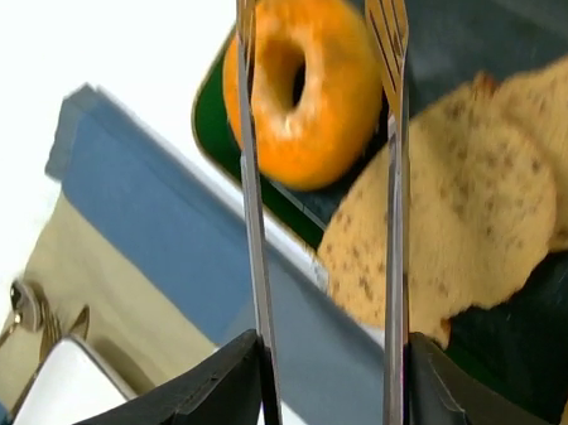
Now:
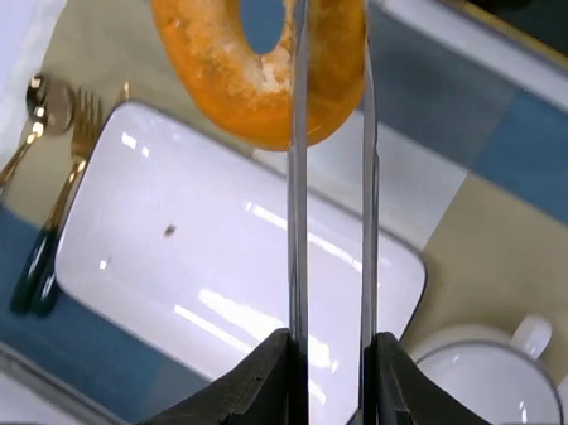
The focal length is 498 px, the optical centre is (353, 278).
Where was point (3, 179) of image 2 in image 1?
out of view
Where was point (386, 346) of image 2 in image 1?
on the gripper
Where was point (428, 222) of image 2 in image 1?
out of view
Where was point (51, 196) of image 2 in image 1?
[19, 386]
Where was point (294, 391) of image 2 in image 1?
on the gripper
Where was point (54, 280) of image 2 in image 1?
out of view
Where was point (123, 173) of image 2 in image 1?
[66, 394]
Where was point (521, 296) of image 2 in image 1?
out of view
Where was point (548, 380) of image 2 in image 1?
out of view
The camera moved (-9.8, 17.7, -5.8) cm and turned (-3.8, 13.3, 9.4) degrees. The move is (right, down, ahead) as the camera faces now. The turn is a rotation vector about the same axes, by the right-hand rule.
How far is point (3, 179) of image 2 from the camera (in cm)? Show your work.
In image 1: out of view, so can't triangulate
Depth by eye ≈ 38.9 cm
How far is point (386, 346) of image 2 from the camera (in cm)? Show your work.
In image 1: it moves with the camera, so can't triangulate
Depth by eye ≈ 12.9 cm
